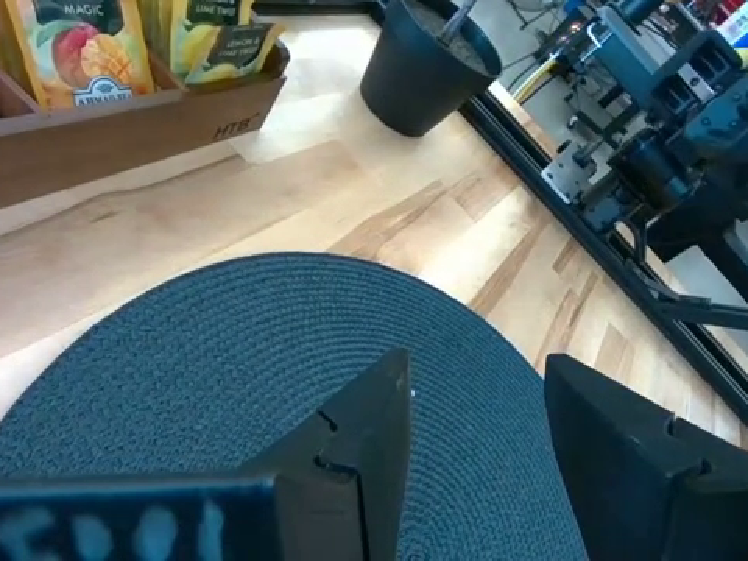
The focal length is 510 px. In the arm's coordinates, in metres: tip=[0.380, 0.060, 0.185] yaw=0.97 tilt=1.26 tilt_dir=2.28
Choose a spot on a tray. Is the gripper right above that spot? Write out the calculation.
Tray: at (108, 144)
Where the gripper would land: below the image
Error right in the image ≈ -0.120 m
Error up in the image ≈ 0.168 m
Image right, in the arm's axes = (cos(yaw), sin(yaw)) = (cos(0.97), sin(0.97)) = (0.565, 0.825)
Image up, in the arm's axes = (-sin(yaw), cos(yaw)) = (-0.825, 0.565)
Move = error right × image right + error up × image up = -0.120 × (0.565, 0.825) + 0.168 × (-0.825, 0.565) = (-0.206, -0.004) m
Target = tip + move = (0.380, 0.060) + (-0.206, -0.004) = (0.174, 0.056) m
Distance to move = √((-0.206)² + (-0.004)²) = 0.206 m
Lined up (within 0.02 m)? 0.206 ≥ 0.02, so no
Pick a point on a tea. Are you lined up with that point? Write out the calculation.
Tea: at (80, 45)
Where the gripper would land: below the image
Error right in the image ≈ -0.149 m
Error up in the image ≈ 0.183 m
Image right, in the arm's axes = (cos(yaw), sin(yaw)) = (cos(0.97), sin(0.97)) = (0.565, 0.825)
Image up, in the arm's axes = (-sin(yaw), cos(yaw)) = (-0.825, 0.565)
Move = error right × image right + error up × image up = -0.149 × (0.565, 0.825) + 0.183 × (-0.825, 0.565) = (-0.235, -0.020) m
Target = tip + move = (0.380, 0.060) + (-0.235, -0.020) = (0.145, 0.040) m
Distance to move = √((-0.235)² + (-0.020)²) = 0.236 m
Lined up (within 0.02 m)? 0.236 ≥ 0.02, so no
